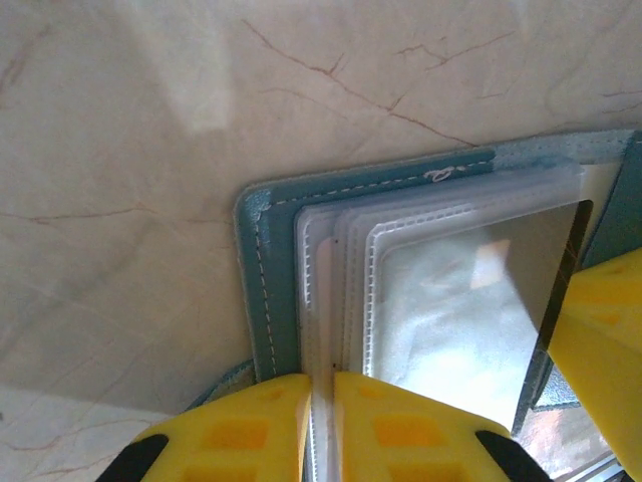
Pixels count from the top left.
1. What's the camera depth reading for the spot at (x=504, y=212)? Measure in inches. Digits only.
3.2
2. Tell me the distance between the camera and the spot at (x=485, y=278). Measure in inches. Digits only.
3.4
3. What's the depth of the spot at (x=362, y=326) in this frame? Measure in inches. Digits only.
3.1
4. The spot at (x=538, y=280) and the spot at (x=355, y=61): which one is nearer to the camera?
spot at (x=355, y=61)
5. What's the camera depth reading for the spot at (x=269, y=163)? Measure in inches. Digits only.
2.8
6. How far off is the spot at (x=301, y=183) from whoever took this picture? Measure in inches. Digits only.
2.8
